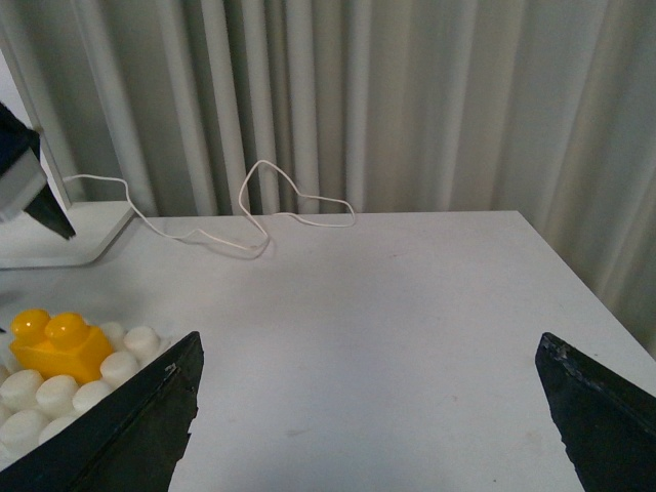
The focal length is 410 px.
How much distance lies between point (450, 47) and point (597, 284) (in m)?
0.452

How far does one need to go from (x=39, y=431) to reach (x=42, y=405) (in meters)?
0.021

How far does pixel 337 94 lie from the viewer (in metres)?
0.571

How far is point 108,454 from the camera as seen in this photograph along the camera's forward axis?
6.4cm

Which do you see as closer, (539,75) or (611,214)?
(539,75)

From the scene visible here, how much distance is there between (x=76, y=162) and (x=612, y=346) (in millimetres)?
722

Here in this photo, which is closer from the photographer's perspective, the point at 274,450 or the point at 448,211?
the point at 274,450

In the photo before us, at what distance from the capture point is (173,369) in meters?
0.083

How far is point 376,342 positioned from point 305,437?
115mm

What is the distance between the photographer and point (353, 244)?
537 millimetres

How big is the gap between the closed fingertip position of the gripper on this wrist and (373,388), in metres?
0.254

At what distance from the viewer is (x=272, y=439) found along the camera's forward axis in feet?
0.977

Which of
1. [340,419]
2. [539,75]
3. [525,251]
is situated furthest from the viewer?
[539,75]

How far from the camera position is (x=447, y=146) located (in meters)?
0.581

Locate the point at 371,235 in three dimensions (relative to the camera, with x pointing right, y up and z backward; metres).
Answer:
(0.059, 0.021, -0.559)

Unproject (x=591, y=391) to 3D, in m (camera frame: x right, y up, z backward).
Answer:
(0.052, -0.028, -0.080)

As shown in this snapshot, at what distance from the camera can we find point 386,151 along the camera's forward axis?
24.14 inches

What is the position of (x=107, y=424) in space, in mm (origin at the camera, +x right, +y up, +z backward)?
(-37, -29, -68)

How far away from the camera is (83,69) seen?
1.830 ft

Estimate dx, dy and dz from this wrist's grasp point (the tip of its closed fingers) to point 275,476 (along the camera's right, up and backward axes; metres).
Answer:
(-0.044, -0.130, -0.175)

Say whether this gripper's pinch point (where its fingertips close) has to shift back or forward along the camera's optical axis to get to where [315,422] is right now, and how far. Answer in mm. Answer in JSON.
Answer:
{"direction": "forward", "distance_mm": 209}

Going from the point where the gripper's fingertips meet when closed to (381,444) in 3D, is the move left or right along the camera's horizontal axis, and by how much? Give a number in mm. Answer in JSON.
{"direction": "right", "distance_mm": 31}

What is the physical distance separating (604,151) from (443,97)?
0.852 feet

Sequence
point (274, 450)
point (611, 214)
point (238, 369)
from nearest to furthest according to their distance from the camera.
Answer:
point (274, 450)
point (238, 369)
point (611, 214)

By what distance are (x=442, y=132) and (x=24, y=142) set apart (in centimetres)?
49.1

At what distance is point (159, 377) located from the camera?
8.0 cm

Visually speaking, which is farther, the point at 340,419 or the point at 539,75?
the point at 539,75
